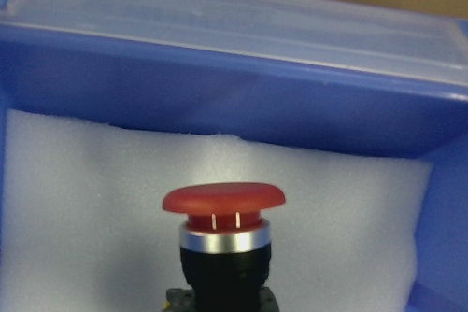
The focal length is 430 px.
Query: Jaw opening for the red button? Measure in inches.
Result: Something like 0.6 inches.
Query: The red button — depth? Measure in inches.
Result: Close to 5.1 inches.
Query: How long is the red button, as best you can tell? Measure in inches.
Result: Maybe 1.4 inches.
